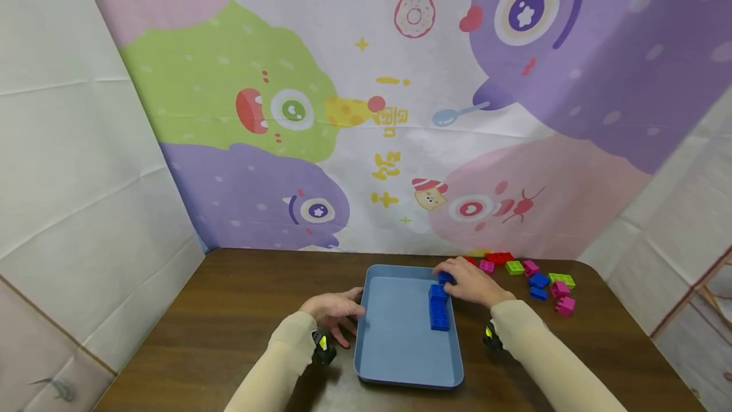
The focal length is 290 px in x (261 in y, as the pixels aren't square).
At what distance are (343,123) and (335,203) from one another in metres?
0.220

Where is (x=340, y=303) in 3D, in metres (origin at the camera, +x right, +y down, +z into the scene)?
(-0.051, 0.194, 0.517)

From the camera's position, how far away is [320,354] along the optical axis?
0.467m

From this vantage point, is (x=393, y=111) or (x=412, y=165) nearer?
(x=393, y=111)

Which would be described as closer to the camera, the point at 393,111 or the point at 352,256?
the point at 393,111

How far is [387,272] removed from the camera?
676 mm

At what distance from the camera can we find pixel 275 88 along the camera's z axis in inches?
19.25

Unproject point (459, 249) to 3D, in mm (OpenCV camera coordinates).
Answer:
(232, 123, 739)

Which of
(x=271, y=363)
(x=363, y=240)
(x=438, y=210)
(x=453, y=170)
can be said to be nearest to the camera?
(x=271, y=363)

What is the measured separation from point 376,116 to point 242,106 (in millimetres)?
238

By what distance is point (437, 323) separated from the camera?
1.903 feet

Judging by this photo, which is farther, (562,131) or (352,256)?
(352,256)

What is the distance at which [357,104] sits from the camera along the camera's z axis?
1.574ft

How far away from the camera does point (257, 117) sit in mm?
521

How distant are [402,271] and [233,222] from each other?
43.4 centimetres

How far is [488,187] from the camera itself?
1.864 feet

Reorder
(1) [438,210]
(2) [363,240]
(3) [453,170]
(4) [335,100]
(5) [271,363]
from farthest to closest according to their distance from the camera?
(2) [363,240], (1) [438,210], (3) [453,170], (4) [335,100], (5) [271,363]

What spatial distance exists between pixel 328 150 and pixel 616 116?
49.9 centimetres

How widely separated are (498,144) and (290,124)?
37.5 centimetres

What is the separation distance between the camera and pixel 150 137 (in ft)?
1.738

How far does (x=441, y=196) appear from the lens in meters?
0.594

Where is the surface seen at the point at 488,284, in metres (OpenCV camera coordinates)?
(0.224, 0.163, 0.541)

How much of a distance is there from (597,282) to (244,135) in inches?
34.41
